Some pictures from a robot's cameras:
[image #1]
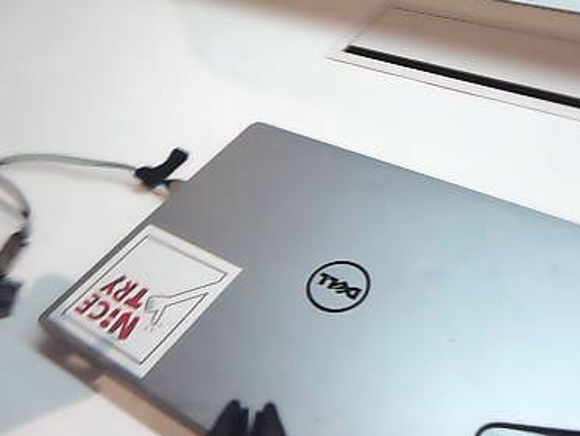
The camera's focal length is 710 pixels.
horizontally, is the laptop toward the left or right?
right
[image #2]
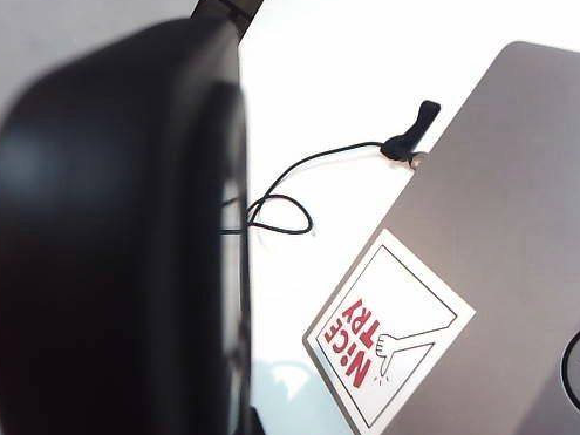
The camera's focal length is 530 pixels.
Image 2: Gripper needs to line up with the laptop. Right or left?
right
